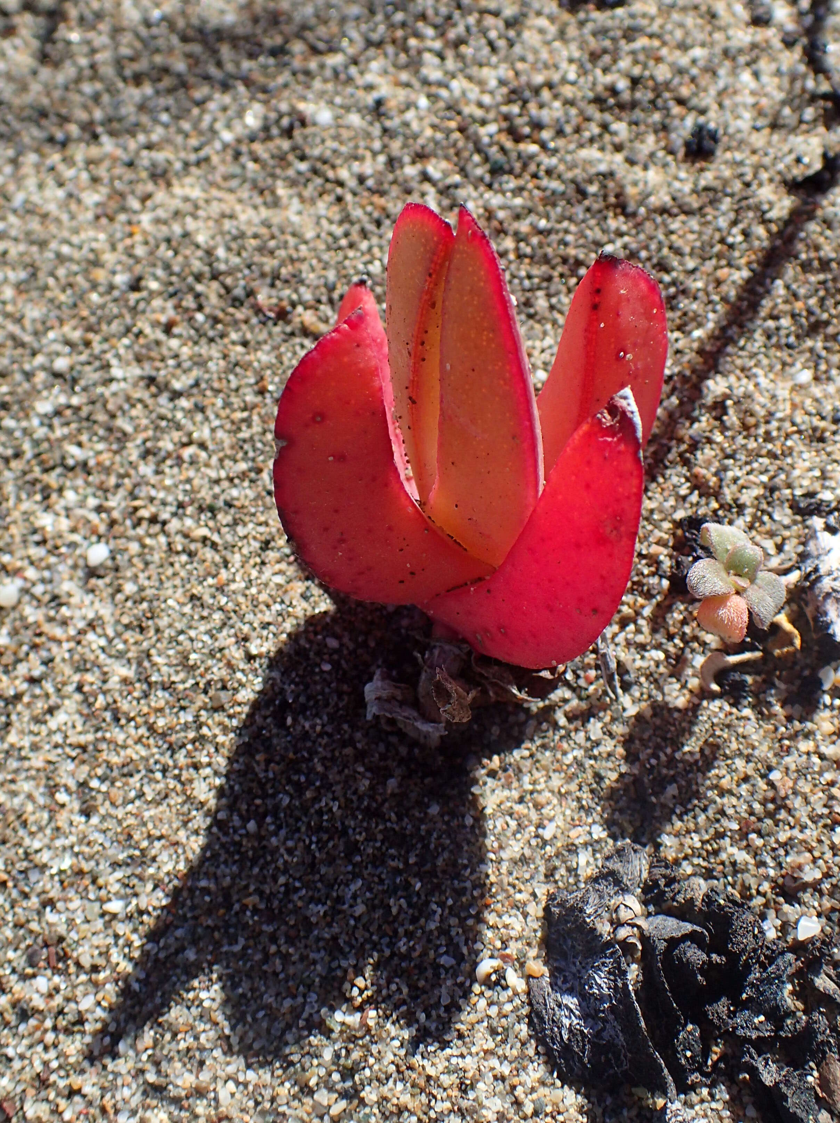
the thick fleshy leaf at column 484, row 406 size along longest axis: 4.3 cm
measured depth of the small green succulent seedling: 17.9 cm
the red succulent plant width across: 4.8 cm
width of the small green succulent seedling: 1.2 cm
